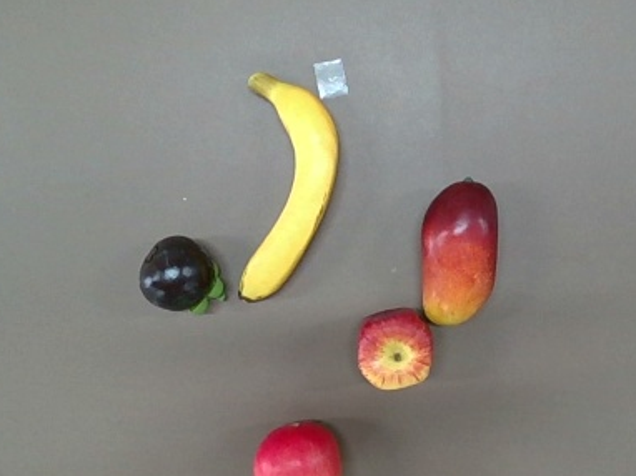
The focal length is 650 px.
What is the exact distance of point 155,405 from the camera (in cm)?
60.6

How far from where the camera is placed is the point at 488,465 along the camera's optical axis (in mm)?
578

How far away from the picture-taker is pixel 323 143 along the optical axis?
534 mm

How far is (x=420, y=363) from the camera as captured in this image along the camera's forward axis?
0.52 m

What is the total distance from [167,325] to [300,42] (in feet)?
0.90

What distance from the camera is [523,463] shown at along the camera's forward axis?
0.57m

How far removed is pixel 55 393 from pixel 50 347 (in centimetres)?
4.5

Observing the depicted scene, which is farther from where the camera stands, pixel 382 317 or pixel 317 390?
pixel 317 390

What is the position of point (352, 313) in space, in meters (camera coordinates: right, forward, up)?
(0.031, 0.577, -0.069)

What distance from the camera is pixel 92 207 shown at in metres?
0.59

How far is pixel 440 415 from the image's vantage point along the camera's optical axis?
0.58m

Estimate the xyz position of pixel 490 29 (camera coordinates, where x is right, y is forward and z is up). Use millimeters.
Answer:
(144, 540, 173)

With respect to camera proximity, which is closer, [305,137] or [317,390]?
[305,137]

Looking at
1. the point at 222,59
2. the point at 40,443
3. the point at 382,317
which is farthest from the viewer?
the point at 40,443

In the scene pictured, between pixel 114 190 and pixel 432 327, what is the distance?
305mm

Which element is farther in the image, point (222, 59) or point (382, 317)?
point (222, 59)

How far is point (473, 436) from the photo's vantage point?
577 millimetres

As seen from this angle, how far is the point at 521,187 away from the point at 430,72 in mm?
125

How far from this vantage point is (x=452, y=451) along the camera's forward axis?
0.58m

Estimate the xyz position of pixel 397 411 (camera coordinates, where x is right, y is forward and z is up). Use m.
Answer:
(0.073, 0.582, -0.161)

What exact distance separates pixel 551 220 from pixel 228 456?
36.7 cm

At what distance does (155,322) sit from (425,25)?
0.35 m

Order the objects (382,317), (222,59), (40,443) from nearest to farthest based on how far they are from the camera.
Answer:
(382,317), (222,59), (40,443)
